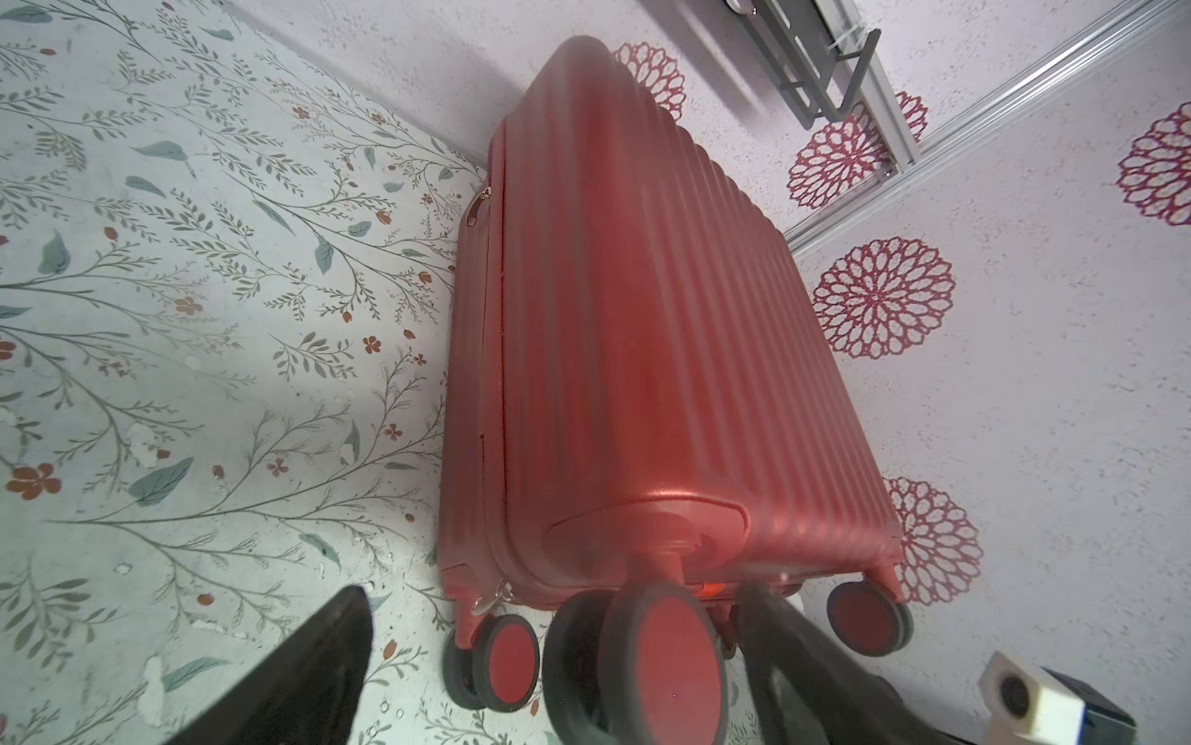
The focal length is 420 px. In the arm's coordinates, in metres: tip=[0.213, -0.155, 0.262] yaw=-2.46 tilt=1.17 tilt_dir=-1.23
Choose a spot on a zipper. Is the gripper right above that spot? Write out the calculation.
Zipper: pixel (500, 336)
Where the gripper would land: (310, 641)
Error right in the image ≈ 0.036 m
Error up in the image ≈ 0.159 m
Image right, in the arm's axes = (cos(yaw), sin(yaw)) = (cos(-2.46), sin(-2.46)) = (-0.777, -0.630)
Image up, in the arm's axes = (-sin(yaw), cos(yaw)) = (0.630, -0.777)
Move = error right × image right + error up × image up = 0.036 × (-0.777, -0.630) + 0.159 × (0.630, -0.777) = (0.072, -0.146) m
Target = tip + move = (0.213, -0.155) + (0.072, -0.146) = (0.285, -0.301) m
Distance to move = √(0.072² + (-0.146)²) = 0.163 m
Lined up (within 0.02 m)? 0.163 ≥ 0.02, so no
